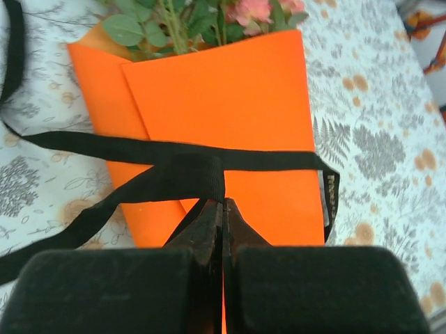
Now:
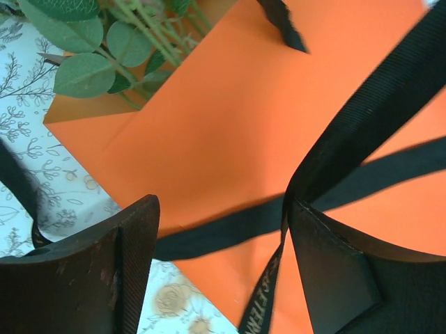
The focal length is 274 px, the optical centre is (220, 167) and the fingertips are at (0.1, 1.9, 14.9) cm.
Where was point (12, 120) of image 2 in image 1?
[32, 31]
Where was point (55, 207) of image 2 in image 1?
[24, 98]
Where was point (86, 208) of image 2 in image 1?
[51, 112]
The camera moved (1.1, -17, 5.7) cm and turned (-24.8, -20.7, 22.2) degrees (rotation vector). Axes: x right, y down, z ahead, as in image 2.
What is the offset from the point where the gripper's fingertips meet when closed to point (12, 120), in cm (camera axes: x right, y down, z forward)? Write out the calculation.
Match in image 1: (32, 31)
Lens distortion: small
Without the rotation = (32, 31) rotated by (24.8, 20.7, -22.2) degrees = (63, -28)
Disparity in y = -28 - 120 = -148 px
Pixels from centre = -28 - 167 = -195 px
Depth = (focal length * move down - pixels from centre * move ahead) / disparity = (274 * (-17) - (-195) * 5.7) / (-148) = (-4658 - (-1111.5)) / (-148) = -3546.5 / (-148) = 24.0 cm
Right of the camera ~ -18.5 cm
Down from the camera ~ -4.2 cm
From the fingertips = (right, down, depth) - fingertips = (-18.5, -4.2, 24.0) - (0.1, 1.9, 14.9) = (-18.6, -6.1, 9.1) cm
Between the fingers? no
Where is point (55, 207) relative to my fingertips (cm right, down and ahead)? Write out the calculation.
Match in image 1: (24, 98)
Lens distortion: small
Without the rotation = (24, 98) rotated by (24.8, 20.7, -22.2) degrees = (97, 44)
Disparity in y = 44 - 207 = -163 px
Pixels from centre = 44 - 167 = -123 px
Depth = (focal length * move down - pixels from centre * move ahead) / disparity = (274 * (-17) - (-123) * 5.7) / (-163) = (-4658 - (-701.1)) / (-163) = -3956.9 / (-163) = 24.3 cm
Right of the camera ~ -14.8 cm
Down from the camera ~ 3.6 cm
From the fingertips = (right, down, depth) - fingertips = (-14.8, 3.6, 24.3) - (0.1, 1.9, 14.9) = (-14.9, 1.7, 9.4) cm
Between the fingers? no
